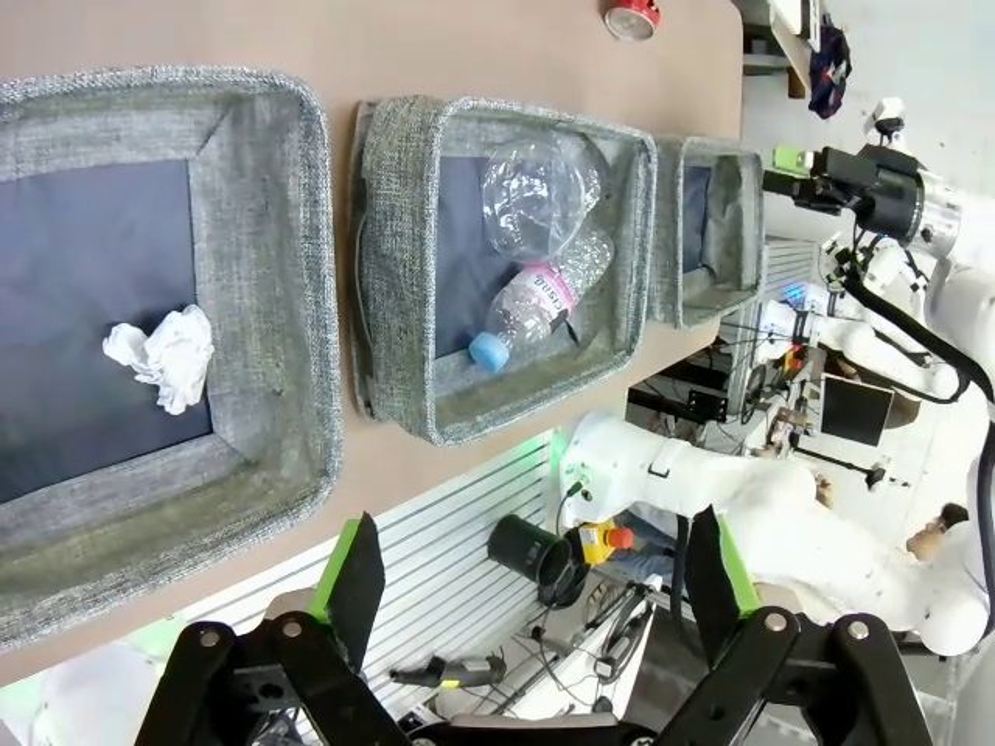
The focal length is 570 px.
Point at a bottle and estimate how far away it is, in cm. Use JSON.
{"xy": [537, 302], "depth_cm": 45.3}
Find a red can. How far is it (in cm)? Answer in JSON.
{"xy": [641, 22], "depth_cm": 47.9}
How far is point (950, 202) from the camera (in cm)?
43.1
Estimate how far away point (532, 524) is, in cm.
91.2
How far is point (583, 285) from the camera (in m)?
0.49
